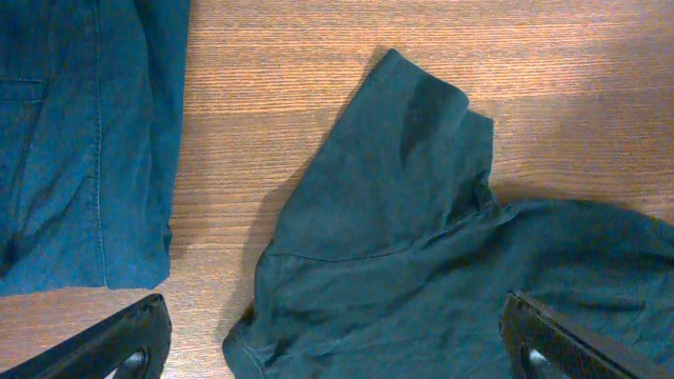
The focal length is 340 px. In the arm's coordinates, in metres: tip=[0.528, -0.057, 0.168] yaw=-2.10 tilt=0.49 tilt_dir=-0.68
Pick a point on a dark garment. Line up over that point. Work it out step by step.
Dark garment: pixel (398, 256)
Where the gripper would land: (318, 239)
Offset right in the picture ≈ 0.063 m
Offset up in the picture ≈ -0.013 m
Picture right, in the arm's axes = (cos(yaw), sin(yaw)) = (cos(-2.10), sin(-2.10)) = (-0.505, -0.863)
Picture up, in the arm's axes = (-sin(yaw), cos(yaw)) = (0.863, -0.505)
Move = offset right × picture right + offset up × picture up = 0.063 × (-0.505, -0.863) + (-0.013) × (0.863, -0.505) = (-0.043, -0.048) m
New position = tip + move = (0.528, -0.057) + (-0.043, -0.048) = (0.485, -0.105) m
Length of the move = √((-0.043)² + (-0.048)²) = 0.064 m
Lined up before moving (within 0.02 m)? 0.064 ≥ 0.02, so no
